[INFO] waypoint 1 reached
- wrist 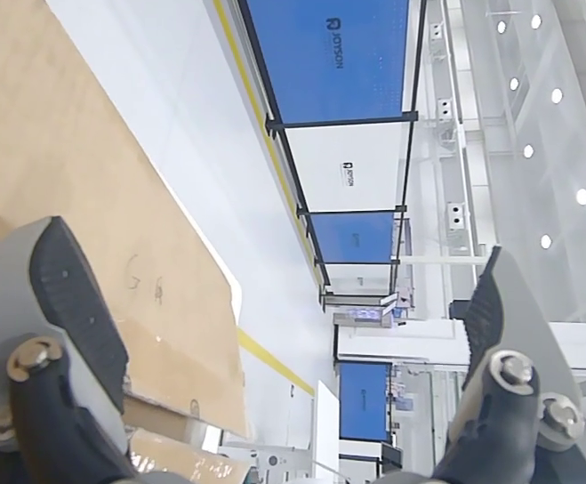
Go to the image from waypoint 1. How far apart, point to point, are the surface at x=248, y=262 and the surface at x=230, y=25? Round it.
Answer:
About 5 ft.
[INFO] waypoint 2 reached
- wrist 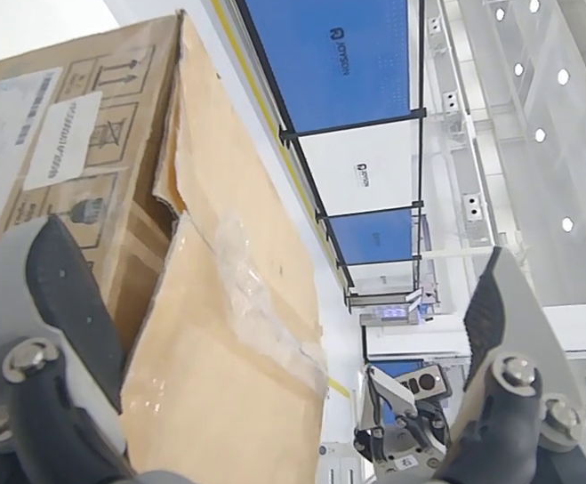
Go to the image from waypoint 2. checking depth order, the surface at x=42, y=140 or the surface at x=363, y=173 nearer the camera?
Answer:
The surface at x=42, y=140.
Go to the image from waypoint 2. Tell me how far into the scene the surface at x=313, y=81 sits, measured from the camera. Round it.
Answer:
About 10 ft.
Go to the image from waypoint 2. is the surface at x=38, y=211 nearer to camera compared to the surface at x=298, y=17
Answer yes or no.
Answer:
Yes.
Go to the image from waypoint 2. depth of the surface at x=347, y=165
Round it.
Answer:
About 12 ft.
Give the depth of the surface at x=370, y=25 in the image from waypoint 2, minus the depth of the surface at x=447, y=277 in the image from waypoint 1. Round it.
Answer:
-14 ft.
